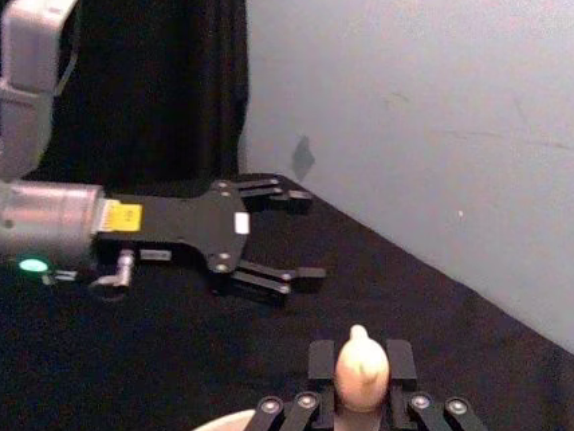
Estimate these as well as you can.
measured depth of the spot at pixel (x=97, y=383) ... 414 millimetres
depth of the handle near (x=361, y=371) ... 145 millimetres
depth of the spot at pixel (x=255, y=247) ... 643 millimetres
